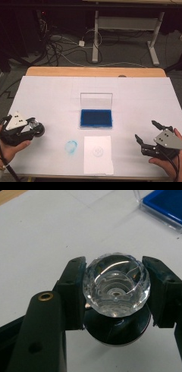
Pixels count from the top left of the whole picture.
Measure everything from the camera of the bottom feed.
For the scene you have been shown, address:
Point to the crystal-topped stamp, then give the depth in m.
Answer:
[116,289], 0.096 m

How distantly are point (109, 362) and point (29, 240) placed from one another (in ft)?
0.751

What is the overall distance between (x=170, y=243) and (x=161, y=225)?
39mm

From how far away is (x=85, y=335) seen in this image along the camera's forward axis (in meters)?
0.187

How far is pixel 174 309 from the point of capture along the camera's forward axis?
0.266 ft

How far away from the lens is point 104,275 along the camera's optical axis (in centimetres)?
9.7

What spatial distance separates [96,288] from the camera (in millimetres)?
94

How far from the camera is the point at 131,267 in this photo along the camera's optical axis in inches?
3.76

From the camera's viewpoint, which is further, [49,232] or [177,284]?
[49,232]

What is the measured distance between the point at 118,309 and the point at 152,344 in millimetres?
106

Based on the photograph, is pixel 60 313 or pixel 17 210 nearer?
pixel 60 313

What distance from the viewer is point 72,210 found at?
30.5 centimetres

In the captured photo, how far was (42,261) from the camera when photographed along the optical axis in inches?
10.10

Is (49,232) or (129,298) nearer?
(129,298)

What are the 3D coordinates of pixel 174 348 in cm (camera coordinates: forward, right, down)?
(16.1, 8.6, 6.9)

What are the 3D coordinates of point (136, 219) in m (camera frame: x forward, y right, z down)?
(0.263, 0.074, -0.101)

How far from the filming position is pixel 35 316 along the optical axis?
67mm

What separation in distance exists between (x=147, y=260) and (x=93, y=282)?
0.039 meters
